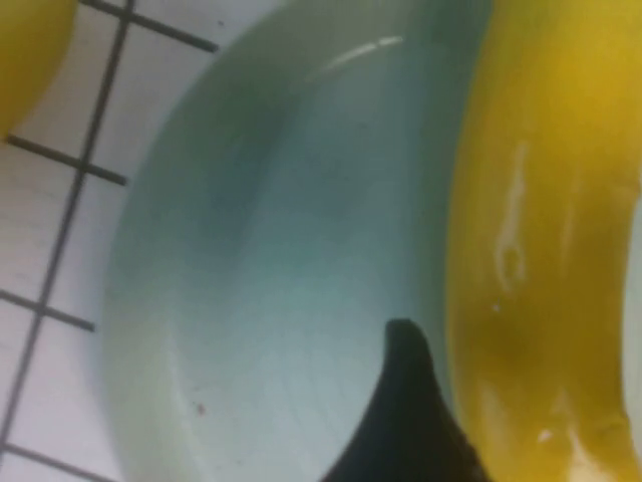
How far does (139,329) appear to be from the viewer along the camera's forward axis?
154 millimetres

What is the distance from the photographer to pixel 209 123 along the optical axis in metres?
0.147

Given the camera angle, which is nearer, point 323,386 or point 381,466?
point 381,466

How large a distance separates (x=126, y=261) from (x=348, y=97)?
0.068 meters

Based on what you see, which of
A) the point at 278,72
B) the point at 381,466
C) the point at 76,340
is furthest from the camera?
the point at 76,340

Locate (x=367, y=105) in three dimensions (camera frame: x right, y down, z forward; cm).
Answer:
(1.2, -3.7, 15.3)

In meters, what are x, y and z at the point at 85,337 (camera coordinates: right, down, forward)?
(-0.063, 0.023, 0.166)

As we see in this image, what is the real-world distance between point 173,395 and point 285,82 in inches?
3.36

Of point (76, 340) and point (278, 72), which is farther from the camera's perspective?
point (76, 340)

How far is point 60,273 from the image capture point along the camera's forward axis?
0.164 meters

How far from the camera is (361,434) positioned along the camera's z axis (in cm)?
7.9

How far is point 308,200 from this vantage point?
0.157 metres

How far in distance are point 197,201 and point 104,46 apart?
0.046 meters

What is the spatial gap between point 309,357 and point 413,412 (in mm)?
80

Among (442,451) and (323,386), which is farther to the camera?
(323,386)

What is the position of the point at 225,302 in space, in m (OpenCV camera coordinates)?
(-0.025, 0.013, 0.161)

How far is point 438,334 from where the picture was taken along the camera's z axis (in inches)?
6.32

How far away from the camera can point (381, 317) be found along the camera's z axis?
16.1 centimetres

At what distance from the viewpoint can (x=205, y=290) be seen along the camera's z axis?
0.160 metres

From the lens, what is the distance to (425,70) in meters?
0.151

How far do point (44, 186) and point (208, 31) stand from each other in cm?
5.9

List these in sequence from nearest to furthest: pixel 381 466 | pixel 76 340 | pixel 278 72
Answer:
pixel 381 466
pixel 278 72
pixel 76 340

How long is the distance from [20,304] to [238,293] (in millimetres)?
59
